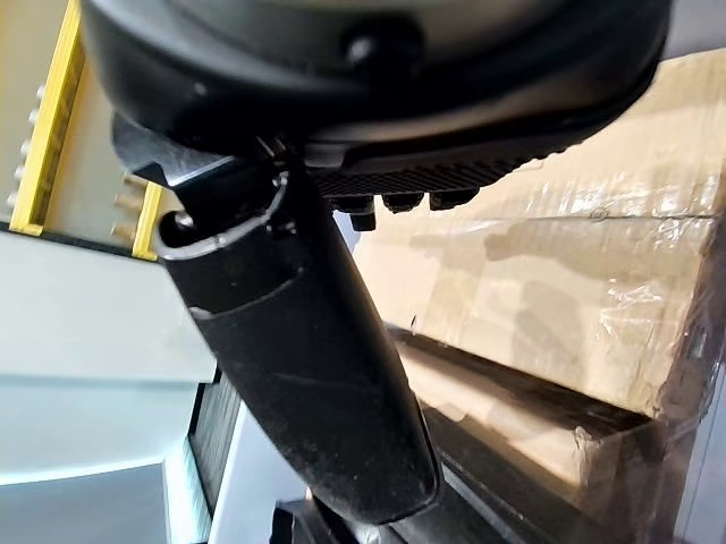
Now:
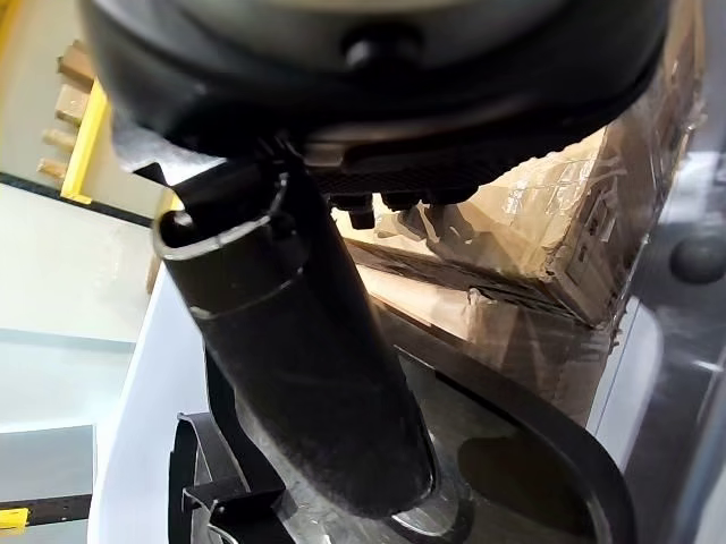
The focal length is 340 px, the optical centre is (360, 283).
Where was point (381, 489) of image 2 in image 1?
on the gripper
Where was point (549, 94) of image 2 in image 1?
on the gripper
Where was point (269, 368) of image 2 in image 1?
on the gripper
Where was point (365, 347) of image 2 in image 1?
on the gripper
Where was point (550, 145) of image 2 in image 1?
on the gripper
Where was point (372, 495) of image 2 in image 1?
on the gripper
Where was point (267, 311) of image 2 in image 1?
on the gripper
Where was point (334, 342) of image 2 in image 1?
on the gripper
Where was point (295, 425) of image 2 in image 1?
on the gripper
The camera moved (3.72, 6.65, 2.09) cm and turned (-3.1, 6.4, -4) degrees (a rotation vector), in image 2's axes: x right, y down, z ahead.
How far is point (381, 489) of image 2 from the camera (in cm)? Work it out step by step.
Same point in image 1: it moves with the camera, so can't triangulate
Depth by eye ≈ 8.9 cm
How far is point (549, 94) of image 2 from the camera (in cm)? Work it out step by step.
Same point in image 1: it moves with the camera, so can't triangulate
Depth by eye ≈ 5.2 cm
